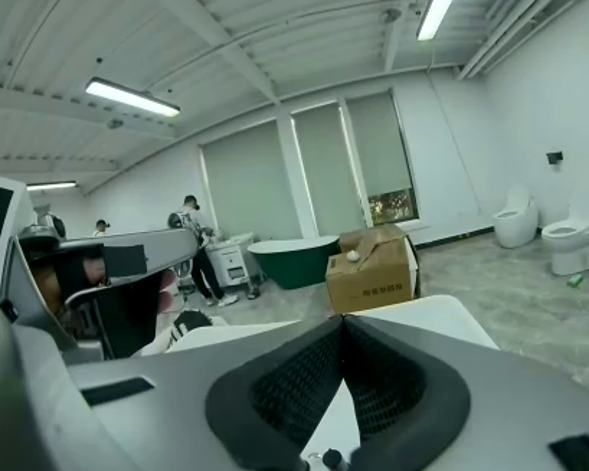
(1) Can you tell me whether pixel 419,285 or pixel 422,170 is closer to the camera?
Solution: It's pixel 419,285.
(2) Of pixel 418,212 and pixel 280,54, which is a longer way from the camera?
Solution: It would be pixel 418,212.
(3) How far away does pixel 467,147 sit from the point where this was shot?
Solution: 230cm or so.
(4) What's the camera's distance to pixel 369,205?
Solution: It's about 303cm away.
